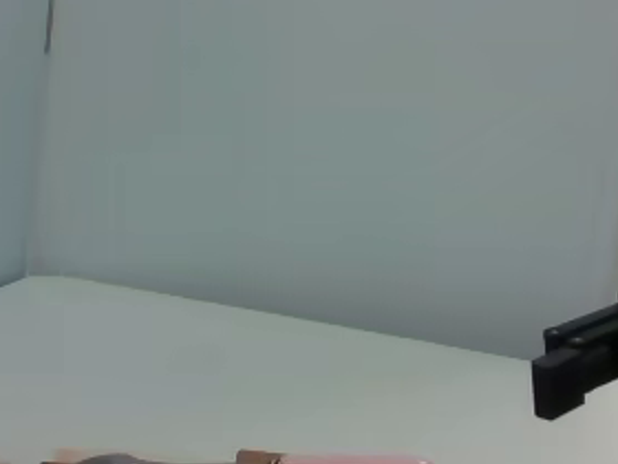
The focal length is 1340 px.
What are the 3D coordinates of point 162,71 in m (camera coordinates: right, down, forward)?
(-0.105, -0.115, 0.960)

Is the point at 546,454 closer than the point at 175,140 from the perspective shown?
Yes

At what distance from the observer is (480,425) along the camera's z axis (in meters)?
0.752

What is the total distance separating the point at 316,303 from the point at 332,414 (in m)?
0.230

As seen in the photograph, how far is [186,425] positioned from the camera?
0.685 m

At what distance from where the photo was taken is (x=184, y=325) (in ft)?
2.922

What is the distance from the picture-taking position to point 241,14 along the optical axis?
0.944 metres

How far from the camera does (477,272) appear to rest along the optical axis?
940mm

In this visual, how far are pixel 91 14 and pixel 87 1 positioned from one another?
0.010 m

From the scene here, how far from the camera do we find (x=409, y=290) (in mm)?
949

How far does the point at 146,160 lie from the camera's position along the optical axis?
38.24 inches

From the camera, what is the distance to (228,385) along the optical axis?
76.5 centimetres

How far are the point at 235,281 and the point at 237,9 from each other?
7.65 inches

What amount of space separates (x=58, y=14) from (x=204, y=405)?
37.3cm

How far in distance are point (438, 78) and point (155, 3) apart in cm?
20.6

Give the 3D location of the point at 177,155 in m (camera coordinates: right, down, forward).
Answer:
(-0.094, -0.055, 0.967)

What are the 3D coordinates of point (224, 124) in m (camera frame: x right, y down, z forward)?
(-0.060, -0.077, 0.957)

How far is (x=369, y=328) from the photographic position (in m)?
0.955

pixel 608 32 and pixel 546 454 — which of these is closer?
pixel 546 454

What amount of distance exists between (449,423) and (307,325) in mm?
202
